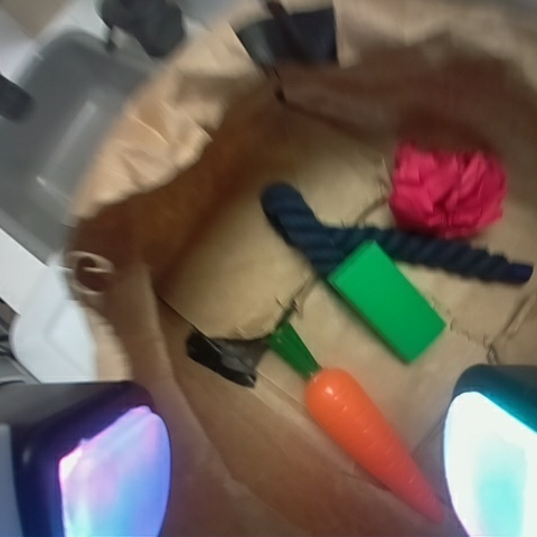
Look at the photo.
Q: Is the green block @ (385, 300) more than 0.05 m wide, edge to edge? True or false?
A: False.
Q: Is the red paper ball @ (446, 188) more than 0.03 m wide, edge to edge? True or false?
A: True.
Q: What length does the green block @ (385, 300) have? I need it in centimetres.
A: 6.2 cm.
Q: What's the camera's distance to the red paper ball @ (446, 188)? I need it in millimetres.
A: 174 mm.
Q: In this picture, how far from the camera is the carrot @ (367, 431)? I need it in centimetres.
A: 18.0 cm.
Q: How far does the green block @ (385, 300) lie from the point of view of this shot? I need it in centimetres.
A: 18.2 cm.
